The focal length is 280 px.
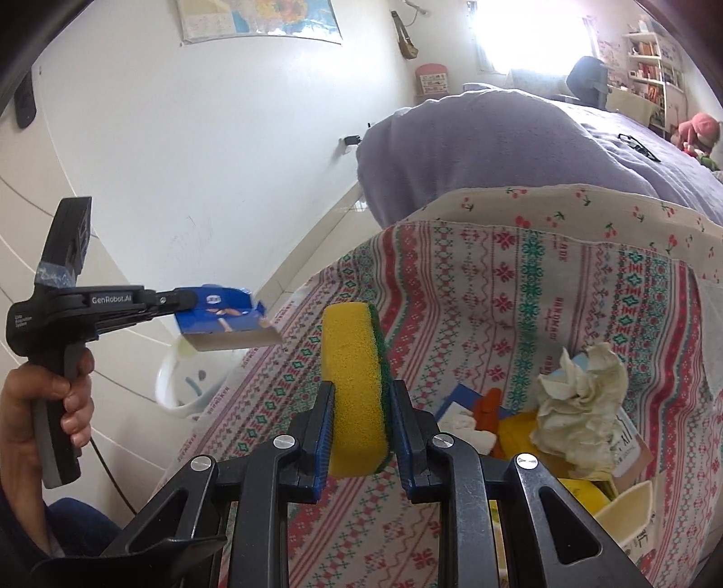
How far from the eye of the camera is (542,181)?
0.163 m

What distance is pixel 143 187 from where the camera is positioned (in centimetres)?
43.2

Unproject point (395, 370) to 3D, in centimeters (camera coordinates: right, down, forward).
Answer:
(3.0, 5.0, 26.1)

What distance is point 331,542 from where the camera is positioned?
16.4cm

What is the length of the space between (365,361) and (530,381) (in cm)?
17.9

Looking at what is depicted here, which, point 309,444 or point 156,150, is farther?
point 156,150

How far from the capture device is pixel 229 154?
24.85 inches

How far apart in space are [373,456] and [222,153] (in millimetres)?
825

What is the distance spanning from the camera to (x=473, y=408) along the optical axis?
177 millimetres

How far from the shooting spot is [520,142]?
0.542ft

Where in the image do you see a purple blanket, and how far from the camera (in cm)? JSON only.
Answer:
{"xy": [519, 149], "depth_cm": 16.7}

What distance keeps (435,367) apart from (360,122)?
1508 millimetres

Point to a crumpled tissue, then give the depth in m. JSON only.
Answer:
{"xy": [580, 407], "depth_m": 0.120}

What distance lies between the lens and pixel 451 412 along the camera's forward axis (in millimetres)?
196

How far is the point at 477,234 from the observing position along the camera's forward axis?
21.0 cm

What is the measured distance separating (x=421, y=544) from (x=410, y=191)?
31.2 centimetres

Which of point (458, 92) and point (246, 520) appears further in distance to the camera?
point (458, 92)

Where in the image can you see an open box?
(627, 507)

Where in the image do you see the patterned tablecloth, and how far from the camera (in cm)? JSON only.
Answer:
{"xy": [474, 281], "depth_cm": 22.9}

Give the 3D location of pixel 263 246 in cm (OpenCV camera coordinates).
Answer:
(-32.0, -23.1, 83.6)

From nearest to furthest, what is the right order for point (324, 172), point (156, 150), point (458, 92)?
point (156, 150)
point (324, 172)
point (458, 92)
